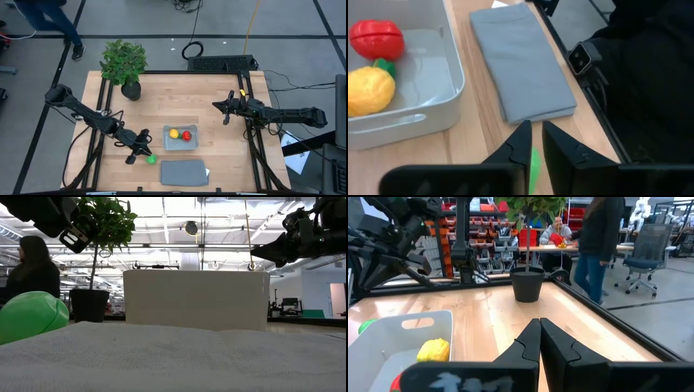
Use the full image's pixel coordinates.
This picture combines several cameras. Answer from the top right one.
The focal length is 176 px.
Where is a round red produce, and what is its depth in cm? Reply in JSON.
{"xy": [375, 39], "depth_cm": 20.7}
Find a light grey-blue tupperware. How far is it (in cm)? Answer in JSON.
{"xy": [413, 122], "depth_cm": 16.4}
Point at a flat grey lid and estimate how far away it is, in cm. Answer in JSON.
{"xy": [521, 64], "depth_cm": 28.9}
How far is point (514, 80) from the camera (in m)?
0.268
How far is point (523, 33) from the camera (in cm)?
33.1
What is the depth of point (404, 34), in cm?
27.0
